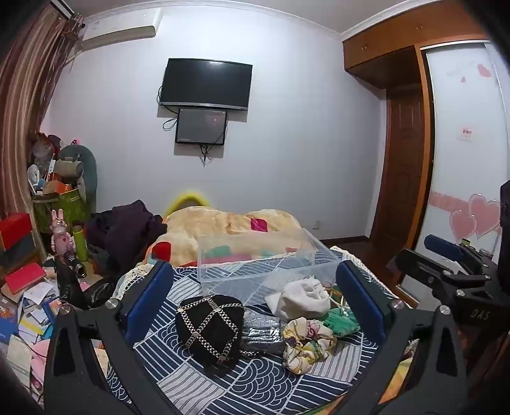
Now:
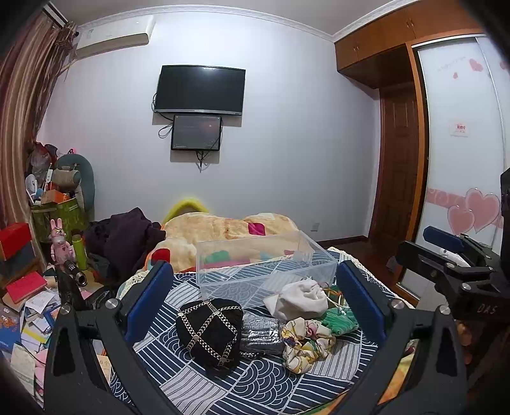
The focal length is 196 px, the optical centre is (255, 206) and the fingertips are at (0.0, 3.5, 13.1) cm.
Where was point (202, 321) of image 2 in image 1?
[202, 318]
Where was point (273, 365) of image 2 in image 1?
[272, 365]
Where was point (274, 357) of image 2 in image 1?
[274, 357]
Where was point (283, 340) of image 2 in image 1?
[284, 340]
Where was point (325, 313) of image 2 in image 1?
[327, 313]
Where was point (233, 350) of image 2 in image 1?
[232, 349]
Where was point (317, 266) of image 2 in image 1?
[320, 265]
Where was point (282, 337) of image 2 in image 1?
[284, 337]
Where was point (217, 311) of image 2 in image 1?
[218, 308]
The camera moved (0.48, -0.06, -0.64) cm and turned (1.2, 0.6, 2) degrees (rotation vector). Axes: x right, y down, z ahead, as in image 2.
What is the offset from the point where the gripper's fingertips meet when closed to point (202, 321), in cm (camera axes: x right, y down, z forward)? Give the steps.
In image 1: (202, 318)
Lens distortion: too large to triangulate
Estimated depth ≈ 23.2 cm
Right of the camera ≈ -7.4 cm
Down from the camera ≈ 15.9 cm
From the fingertips = (right, down, depth) − fingertips = (-7.4, 15.9, 23.2) − (0.0, 3.5, 13.1) = (-7.4, 12.4, 10.1) cm
Between the fingers? no
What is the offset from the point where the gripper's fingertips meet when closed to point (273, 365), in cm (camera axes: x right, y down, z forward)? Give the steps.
In image 1: (272, 365)
Lens distortion: too large to triangulate
Estimated depth ≈ 20.5 cm
Right of the camera ≈ 2.5 cm
Down from the camera ≈ 22.0 cm
From the fingertips = (right, down, depth) − fingertips = (2.5, 22.0, 20.5) − (0.0, 3.5, 13.1) = (2.5, 18.5, 7.4) cm
Between the fingers? no
